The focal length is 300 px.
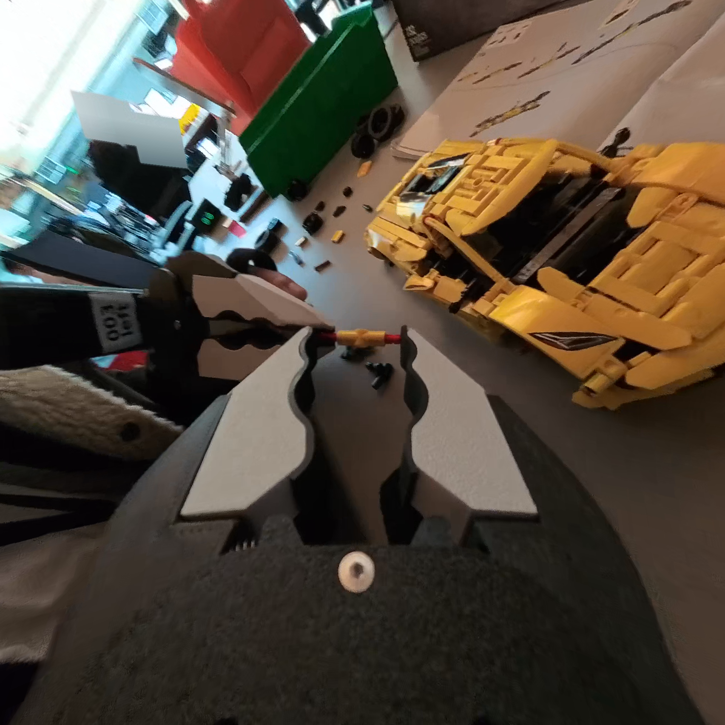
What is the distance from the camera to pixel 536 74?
0.30 meters

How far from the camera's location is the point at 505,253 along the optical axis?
186 millimetres

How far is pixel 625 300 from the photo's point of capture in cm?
13.8

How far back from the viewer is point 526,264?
0.17 metres

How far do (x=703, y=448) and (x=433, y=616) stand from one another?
6.38 inches

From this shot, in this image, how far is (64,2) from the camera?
11.774ft

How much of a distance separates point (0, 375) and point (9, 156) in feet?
21.25

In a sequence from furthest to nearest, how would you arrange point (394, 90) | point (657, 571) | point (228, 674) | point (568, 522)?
point (394, 90)
point (657, 571)
point (568, 522)
point (228, 674)

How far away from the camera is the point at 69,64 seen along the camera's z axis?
3.85 m

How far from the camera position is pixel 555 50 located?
11.69 inches

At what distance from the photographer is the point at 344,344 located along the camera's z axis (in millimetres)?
150

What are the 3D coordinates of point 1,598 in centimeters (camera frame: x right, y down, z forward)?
(-20.2, 13.2, 17.1)

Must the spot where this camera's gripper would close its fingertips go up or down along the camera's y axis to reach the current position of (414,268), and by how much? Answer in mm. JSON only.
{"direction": "up", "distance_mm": 57}

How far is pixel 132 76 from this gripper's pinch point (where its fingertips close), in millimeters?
6312

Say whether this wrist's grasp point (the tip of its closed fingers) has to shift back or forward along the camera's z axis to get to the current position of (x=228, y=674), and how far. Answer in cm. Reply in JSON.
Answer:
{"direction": "back", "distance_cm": 11.2}

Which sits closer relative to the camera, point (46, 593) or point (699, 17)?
point (46, 593)

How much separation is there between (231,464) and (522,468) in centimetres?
6.8

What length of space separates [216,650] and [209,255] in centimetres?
18.9

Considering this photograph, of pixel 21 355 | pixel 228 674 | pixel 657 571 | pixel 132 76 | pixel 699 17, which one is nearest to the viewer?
pixel 228 674

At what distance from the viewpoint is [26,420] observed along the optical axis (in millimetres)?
212

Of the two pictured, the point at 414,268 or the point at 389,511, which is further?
the point at 414,268

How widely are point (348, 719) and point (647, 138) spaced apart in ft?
0.99

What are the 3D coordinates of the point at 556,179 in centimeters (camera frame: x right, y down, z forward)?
(12.3, -11.6, 19.2)

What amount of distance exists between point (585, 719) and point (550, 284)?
0.531 feet

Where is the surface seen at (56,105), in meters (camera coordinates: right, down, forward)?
(-3.995, -3.359, 3.970)

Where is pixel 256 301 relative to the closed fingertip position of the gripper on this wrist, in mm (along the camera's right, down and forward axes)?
(-56, -18, 10)
